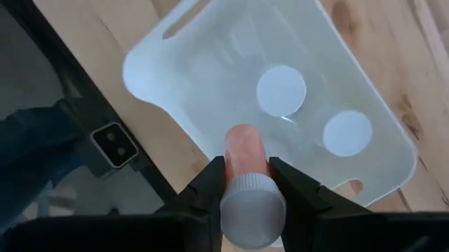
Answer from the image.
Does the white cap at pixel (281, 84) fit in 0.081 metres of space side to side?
yes
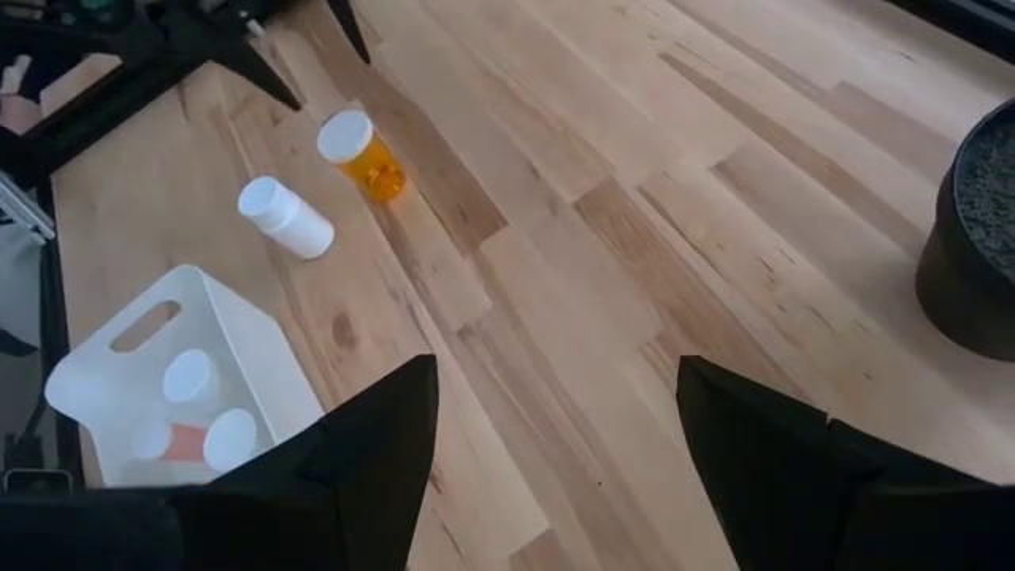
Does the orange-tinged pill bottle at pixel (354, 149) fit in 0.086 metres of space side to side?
yes
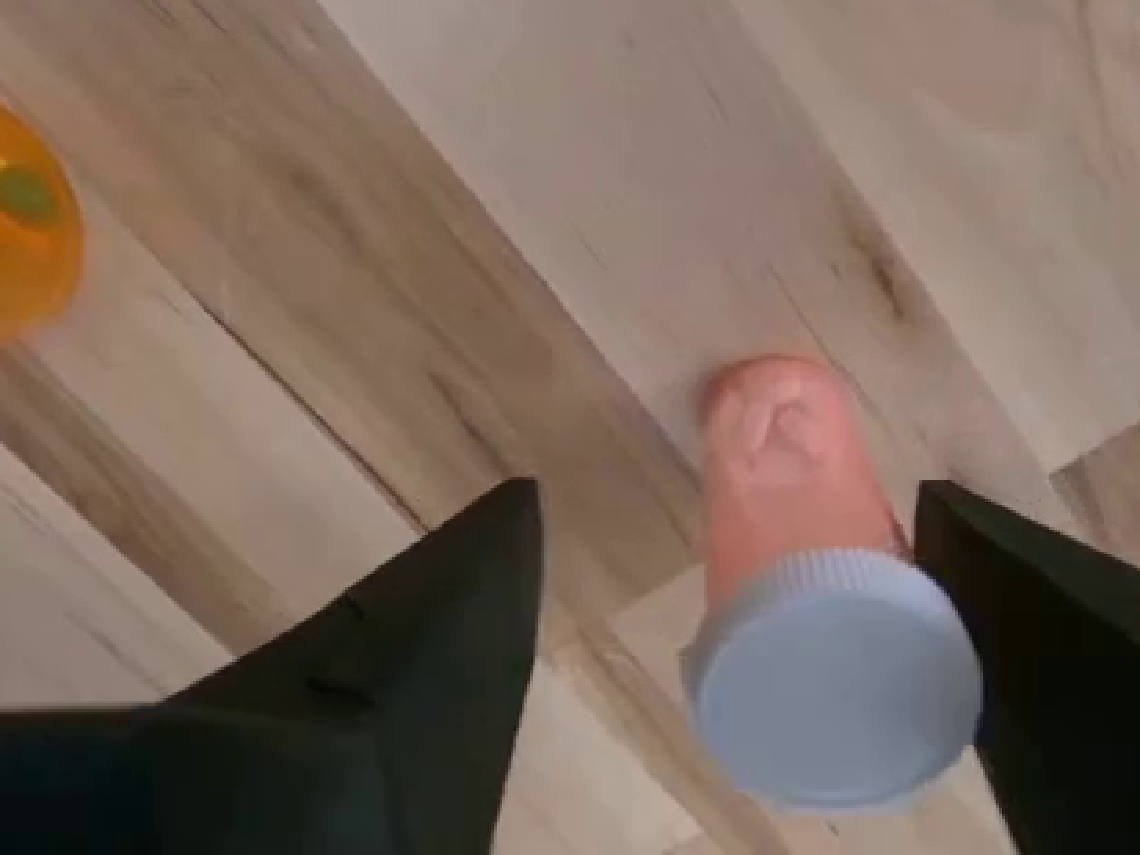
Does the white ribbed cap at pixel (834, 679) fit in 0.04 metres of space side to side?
yes
